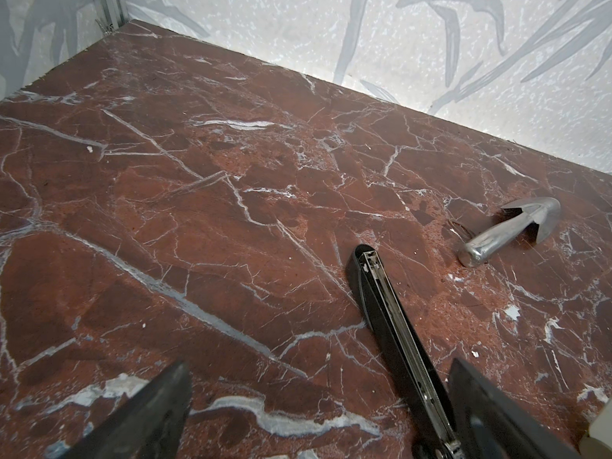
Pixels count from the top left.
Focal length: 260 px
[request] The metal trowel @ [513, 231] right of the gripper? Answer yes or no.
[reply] Yes
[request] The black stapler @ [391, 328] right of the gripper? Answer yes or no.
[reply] Yes
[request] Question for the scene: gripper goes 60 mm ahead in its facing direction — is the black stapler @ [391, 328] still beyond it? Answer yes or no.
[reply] Yes
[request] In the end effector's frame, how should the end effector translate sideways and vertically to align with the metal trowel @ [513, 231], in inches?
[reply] It's 9.1 in right and 2.3 in down.
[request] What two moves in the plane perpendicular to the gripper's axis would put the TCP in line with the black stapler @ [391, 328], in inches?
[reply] It's 2.2 in right and 2.6 in down.
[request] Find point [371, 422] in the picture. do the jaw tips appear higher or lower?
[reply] In the picture, the jaw tips appear higher than point [371, 422].
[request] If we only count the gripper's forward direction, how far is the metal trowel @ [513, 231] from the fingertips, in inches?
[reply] About 8.2 in, forward only.
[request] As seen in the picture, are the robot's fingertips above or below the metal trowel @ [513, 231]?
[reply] In the picture, the robot's fingertips are below the metal trowel @ [513, 231].
